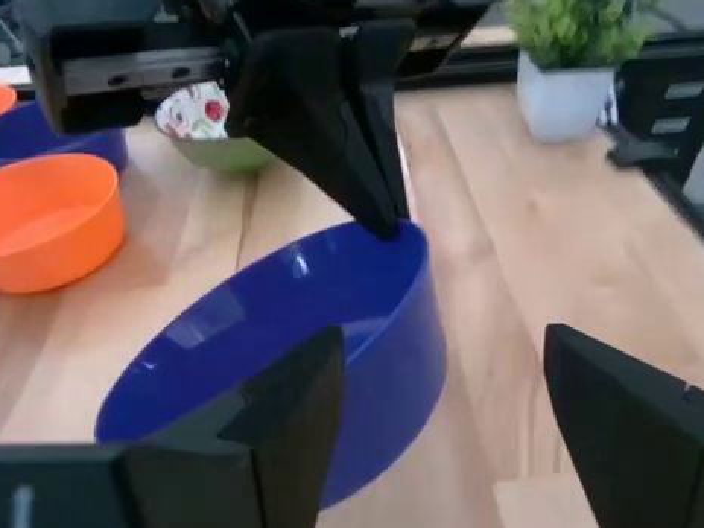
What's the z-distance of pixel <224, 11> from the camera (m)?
0.17 metres
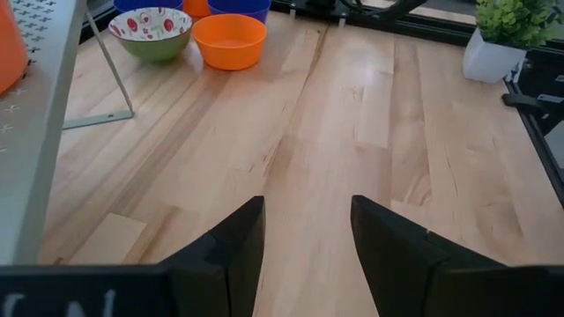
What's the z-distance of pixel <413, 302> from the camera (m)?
0.06 metres
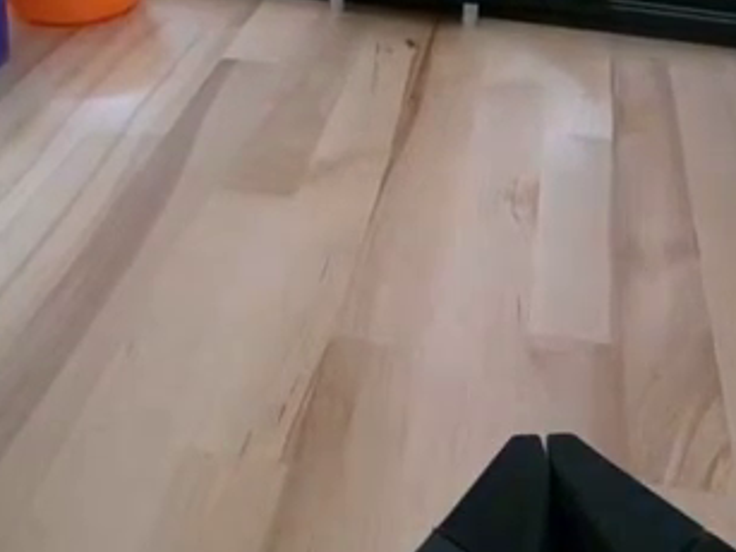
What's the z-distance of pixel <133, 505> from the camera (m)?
0.31 metres
